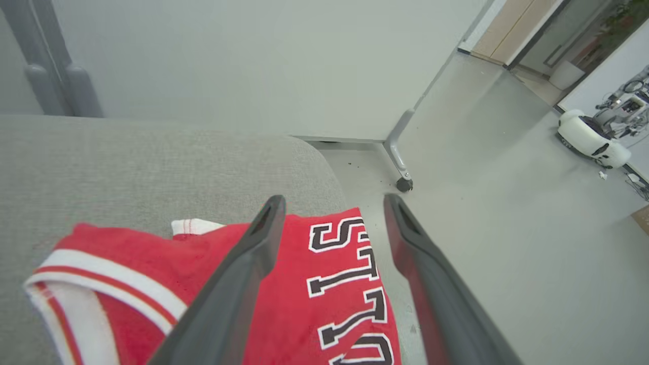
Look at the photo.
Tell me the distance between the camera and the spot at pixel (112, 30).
Its depth is about 0.410 meters.
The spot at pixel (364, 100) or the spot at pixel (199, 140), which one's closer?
That's the spot at pixel (199, 140).
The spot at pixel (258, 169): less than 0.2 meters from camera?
No
